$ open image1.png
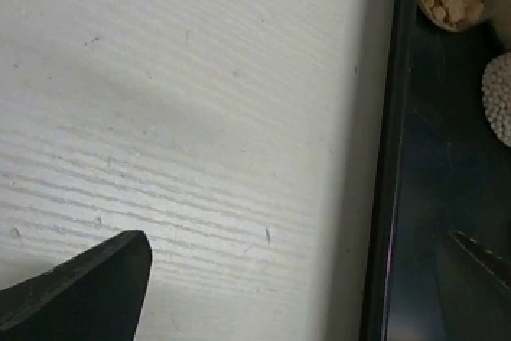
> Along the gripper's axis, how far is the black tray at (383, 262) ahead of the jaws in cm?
About 4.2 cm.
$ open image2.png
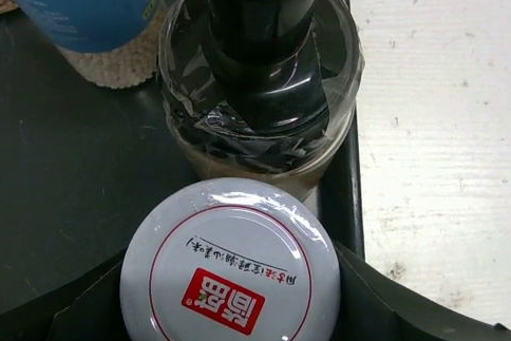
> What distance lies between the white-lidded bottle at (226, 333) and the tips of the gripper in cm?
About 4.4 cm from the white-lidded bottle at (226, 333).
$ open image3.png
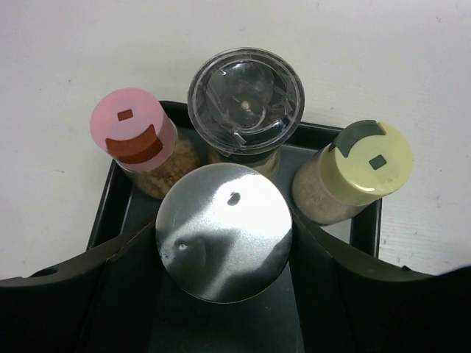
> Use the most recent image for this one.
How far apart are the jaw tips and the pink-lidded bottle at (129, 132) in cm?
Around 8.3 cm, I'd say.
